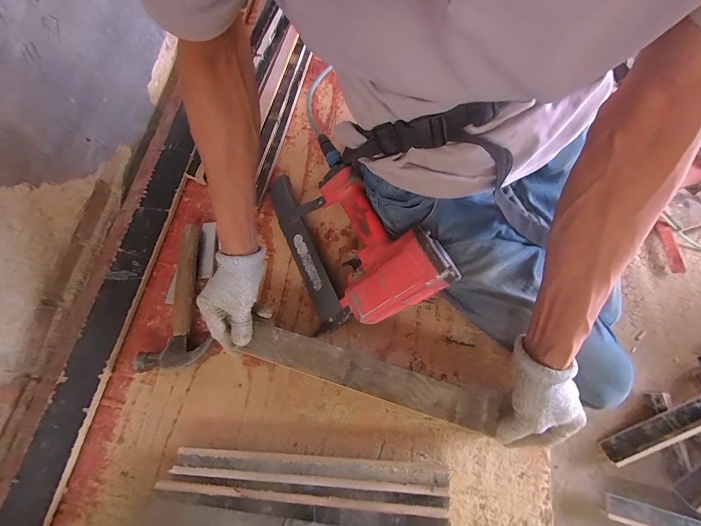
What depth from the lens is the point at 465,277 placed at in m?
0.442

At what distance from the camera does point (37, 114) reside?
48.8 centimetres

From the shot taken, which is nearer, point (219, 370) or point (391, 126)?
point (391, 126)

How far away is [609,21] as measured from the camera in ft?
0.656

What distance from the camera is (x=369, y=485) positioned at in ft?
1.360

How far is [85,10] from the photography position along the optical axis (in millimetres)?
562

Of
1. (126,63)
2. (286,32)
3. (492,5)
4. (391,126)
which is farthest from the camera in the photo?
(286,32)

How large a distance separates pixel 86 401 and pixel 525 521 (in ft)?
2.164

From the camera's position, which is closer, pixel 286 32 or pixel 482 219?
pixel 482 219

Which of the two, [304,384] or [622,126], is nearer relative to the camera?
[622,126]

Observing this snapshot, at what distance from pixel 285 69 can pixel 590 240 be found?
0.676 m

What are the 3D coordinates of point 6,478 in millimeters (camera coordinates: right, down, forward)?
(-495, 310, 448)

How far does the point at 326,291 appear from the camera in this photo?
49.3cm

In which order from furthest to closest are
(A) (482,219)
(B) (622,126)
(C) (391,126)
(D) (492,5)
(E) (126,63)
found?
(E) (126,63), (A) (482,219), (C) (391,126), (B) (622,126), (D) (492,5)

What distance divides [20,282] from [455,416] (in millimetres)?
676

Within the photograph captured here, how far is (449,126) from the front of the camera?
1.173 ft

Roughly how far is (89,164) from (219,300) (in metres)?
0.423

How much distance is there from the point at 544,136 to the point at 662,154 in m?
0.134

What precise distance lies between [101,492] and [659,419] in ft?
4.822

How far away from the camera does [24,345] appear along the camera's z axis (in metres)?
0.504

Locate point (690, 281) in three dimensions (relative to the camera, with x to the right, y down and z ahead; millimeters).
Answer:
(1323, 72, 1206)

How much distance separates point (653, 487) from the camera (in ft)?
3.106

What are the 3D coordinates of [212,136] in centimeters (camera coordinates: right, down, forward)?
(-16.1, -14.7, 36.3)
